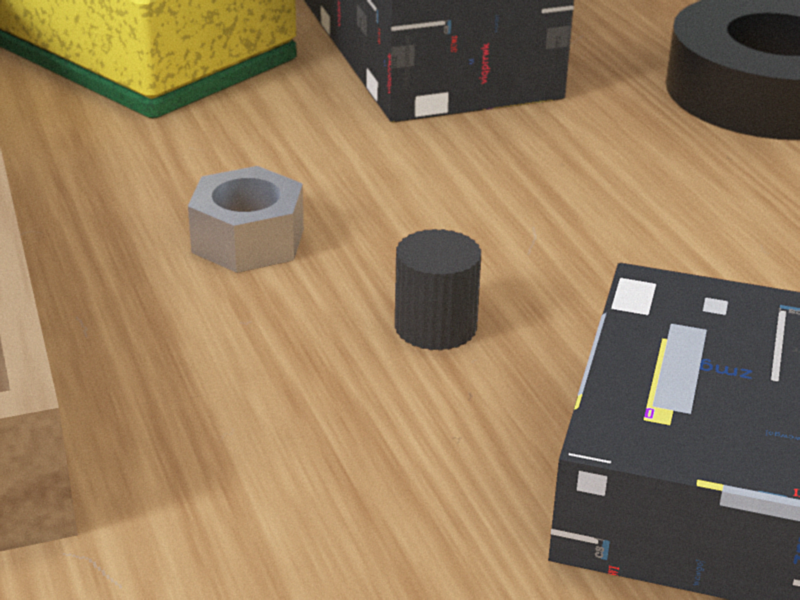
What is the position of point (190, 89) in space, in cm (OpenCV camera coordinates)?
(-6.1, -6.2, 41.5)

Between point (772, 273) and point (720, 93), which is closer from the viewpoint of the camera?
point (772, 273)

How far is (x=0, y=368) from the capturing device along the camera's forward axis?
1.001ft

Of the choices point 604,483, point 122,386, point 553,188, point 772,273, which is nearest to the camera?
point 604,483

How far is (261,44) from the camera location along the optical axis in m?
0.430

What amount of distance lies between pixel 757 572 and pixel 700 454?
0.076ft

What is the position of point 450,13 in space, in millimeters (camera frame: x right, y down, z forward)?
(14, -80, 397)

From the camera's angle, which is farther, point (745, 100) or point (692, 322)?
point (745, 100)

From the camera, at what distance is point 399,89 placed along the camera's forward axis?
40.4 cm

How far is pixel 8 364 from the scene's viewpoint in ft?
0.854

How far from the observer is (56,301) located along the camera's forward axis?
0.332 metres

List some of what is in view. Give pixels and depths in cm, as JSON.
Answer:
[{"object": "cap", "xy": [437, 289], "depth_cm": 30.9}]

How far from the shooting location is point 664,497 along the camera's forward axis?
0.811ft

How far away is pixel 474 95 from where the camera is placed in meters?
0.414

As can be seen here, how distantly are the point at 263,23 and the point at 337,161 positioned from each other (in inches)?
2.47

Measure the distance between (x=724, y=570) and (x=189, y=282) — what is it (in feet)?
0.487

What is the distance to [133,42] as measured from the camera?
1.306 feet

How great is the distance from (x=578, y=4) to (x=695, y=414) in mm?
259
